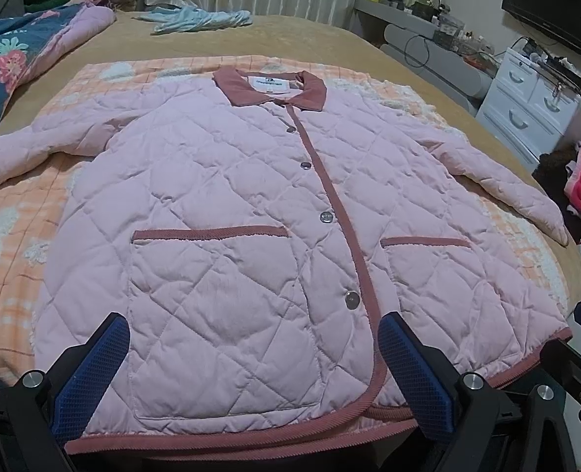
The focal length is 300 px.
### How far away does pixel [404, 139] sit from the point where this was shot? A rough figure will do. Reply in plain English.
That's 0.48 meters.

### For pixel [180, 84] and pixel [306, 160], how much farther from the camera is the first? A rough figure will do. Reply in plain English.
That's about 0.12 meters.

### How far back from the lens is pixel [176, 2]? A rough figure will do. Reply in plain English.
It's about 1.89 meters away.

